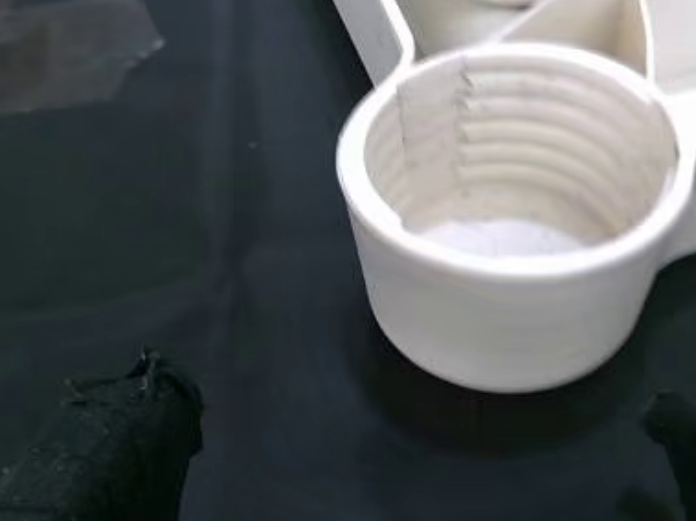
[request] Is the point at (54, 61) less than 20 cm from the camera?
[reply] no
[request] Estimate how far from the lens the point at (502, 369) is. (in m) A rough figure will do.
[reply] 0.14 m
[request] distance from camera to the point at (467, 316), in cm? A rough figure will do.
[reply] 13 cm
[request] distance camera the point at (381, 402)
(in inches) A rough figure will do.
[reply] 6 in
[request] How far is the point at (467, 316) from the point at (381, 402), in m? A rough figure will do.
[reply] 0.03 m
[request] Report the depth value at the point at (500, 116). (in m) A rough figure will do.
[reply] 0.16 m
